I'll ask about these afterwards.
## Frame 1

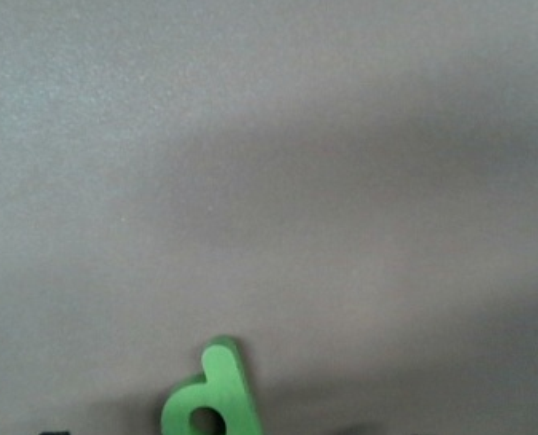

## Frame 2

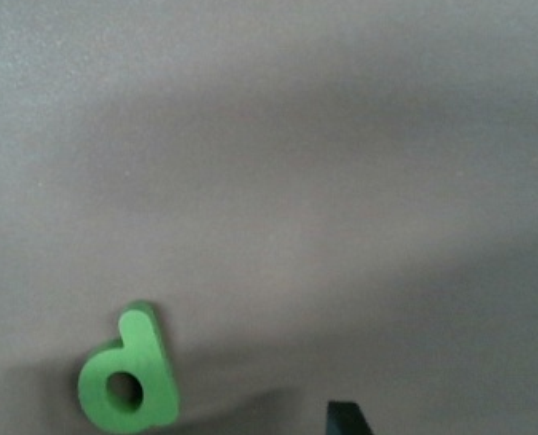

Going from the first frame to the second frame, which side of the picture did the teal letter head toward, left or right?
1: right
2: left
2
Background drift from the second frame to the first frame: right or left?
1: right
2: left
1
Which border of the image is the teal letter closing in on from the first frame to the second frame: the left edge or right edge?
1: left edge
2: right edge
1
